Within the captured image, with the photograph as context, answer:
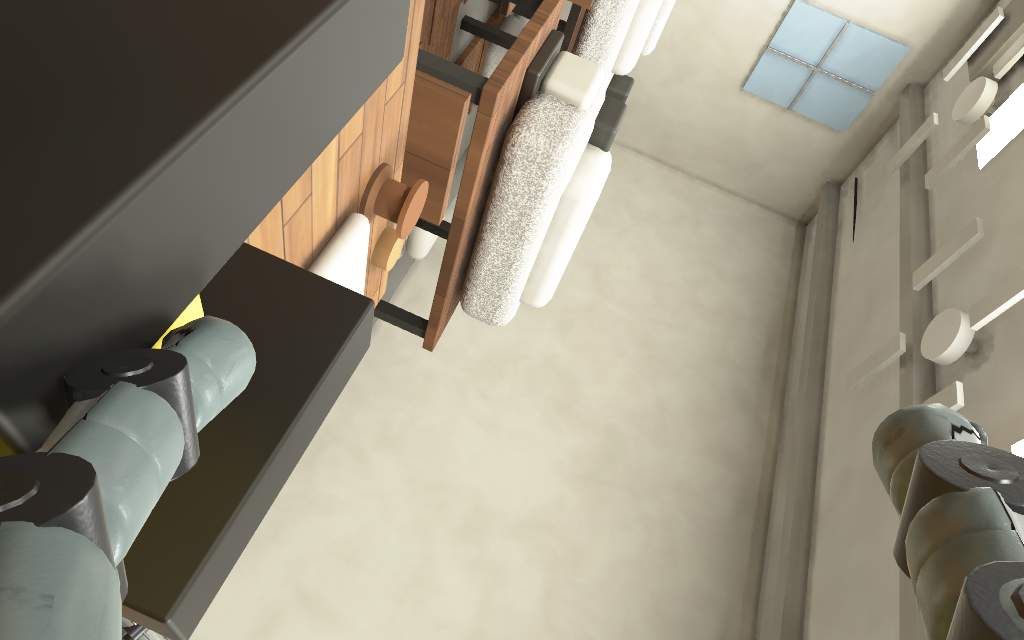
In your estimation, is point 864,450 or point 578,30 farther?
point 864,450

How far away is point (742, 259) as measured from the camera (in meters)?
5.794

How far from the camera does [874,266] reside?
4567mm

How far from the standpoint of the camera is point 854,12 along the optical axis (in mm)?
4813

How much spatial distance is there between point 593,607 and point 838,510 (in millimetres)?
1444

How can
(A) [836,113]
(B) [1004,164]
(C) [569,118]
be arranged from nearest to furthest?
(C) [569,118] < (B) [1004,164] < (A) [836,113]

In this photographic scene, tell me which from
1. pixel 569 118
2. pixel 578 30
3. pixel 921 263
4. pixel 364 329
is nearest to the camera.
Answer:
pixel 364 329

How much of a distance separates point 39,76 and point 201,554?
0.149 metres

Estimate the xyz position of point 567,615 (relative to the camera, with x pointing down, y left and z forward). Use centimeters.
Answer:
(164.5, -30.9, 383.4)

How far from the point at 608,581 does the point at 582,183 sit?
2618 millimetres

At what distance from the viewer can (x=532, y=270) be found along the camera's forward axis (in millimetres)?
2658

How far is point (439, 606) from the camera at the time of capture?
370.7 centimetres

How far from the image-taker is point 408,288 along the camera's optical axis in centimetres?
483.9

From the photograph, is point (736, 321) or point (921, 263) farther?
point (736, 321)

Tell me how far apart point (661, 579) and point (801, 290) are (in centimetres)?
282.1

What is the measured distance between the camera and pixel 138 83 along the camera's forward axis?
0.359 feet

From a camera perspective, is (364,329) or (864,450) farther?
(864,450)

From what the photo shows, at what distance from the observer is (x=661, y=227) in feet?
18.989

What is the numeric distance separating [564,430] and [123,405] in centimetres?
447.1

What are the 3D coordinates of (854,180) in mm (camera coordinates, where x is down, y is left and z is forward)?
(-1131, -2776, 5582)

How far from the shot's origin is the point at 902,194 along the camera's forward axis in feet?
14.237

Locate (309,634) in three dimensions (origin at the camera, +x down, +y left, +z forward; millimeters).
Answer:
(1594, 1026, 3491)

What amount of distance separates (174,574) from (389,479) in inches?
156.66
